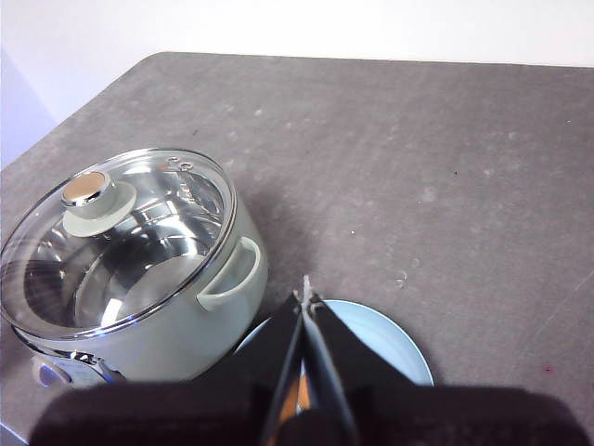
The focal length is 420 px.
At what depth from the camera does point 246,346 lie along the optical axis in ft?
0.308

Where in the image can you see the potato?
(290, 401)

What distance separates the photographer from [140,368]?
372 mm

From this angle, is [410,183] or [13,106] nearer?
[410,183]

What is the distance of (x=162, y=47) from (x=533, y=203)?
0.911 metres

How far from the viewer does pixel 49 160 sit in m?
0.785

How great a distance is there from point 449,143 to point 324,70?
0.330 metres

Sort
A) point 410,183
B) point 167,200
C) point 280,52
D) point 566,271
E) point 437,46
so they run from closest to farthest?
point 566,271, point 167,200, point 410,183, point 437,46, point 280,52

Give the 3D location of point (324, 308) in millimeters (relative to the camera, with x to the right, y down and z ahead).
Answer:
(6, 24, 116)

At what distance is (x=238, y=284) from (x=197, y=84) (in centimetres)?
63.5

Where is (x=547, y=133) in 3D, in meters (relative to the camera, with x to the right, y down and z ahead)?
(0.330, -0.120, 0.572)

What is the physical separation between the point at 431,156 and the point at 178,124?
464 mm

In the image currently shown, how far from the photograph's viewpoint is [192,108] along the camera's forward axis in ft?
2.670

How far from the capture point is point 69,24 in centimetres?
111.8

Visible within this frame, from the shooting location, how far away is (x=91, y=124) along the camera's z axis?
844 millimetres

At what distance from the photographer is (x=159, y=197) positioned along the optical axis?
50.3 cm

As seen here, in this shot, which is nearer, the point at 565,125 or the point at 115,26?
the point at 565,125

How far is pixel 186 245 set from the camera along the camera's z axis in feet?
1.764

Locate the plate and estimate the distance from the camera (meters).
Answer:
(390,343), 0.406 meters
